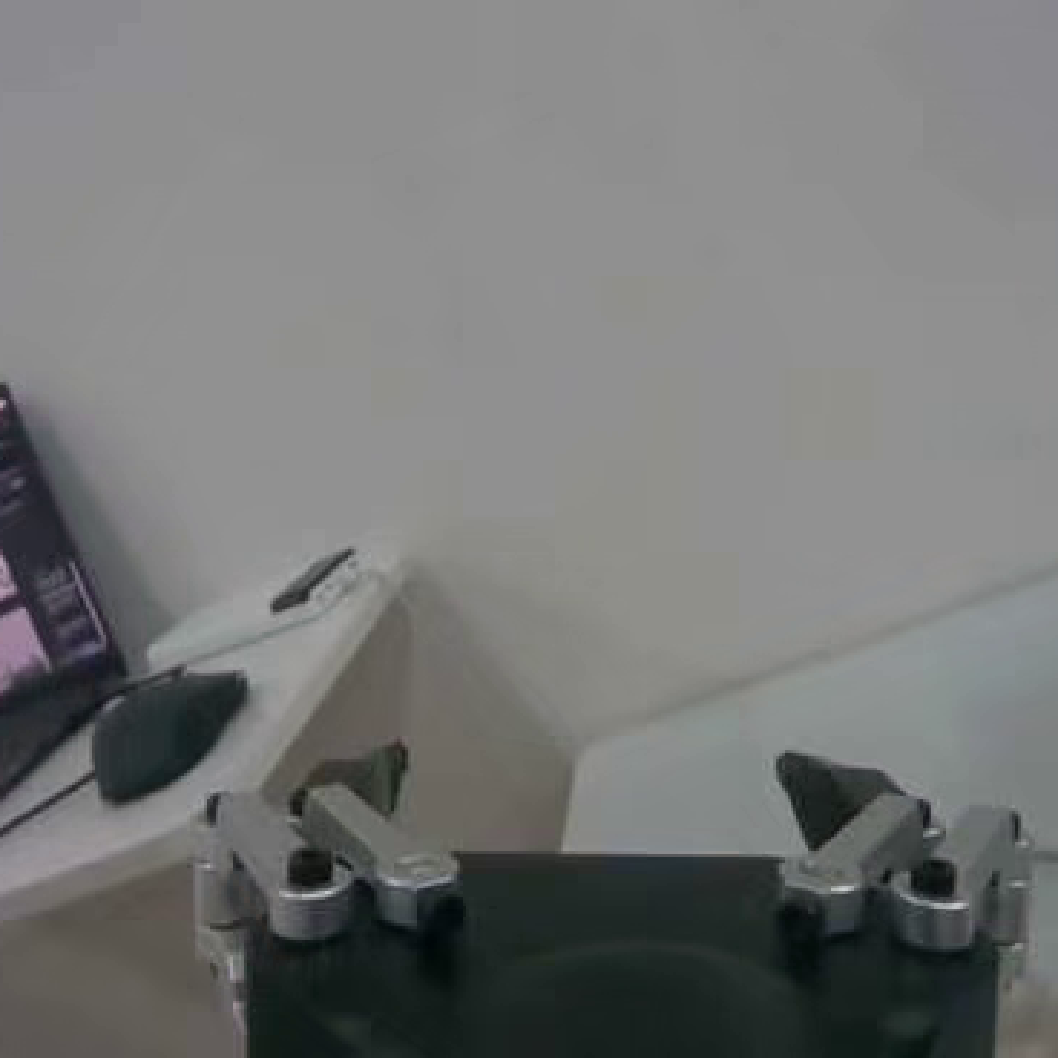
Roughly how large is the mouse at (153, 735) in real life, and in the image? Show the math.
Physical size ≈ 8.8 cm
Opposite edges: (93, 765), (245, 690)
Size in pixels = √((245 - 93)² + (765 - 690)²) = 169 px
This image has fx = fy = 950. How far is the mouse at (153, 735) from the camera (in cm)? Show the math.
Depth = focal length × physical size / size in pixels = 950 × 8.8 / 169 = 49.5 cm
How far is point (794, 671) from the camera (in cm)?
71.7
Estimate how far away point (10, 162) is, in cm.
68.6
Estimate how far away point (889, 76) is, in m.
0.599
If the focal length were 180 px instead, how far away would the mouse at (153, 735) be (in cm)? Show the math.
Depth = focal length × physical size / size in pixels = 180 × 8.8 / 169 = 9.4 cm
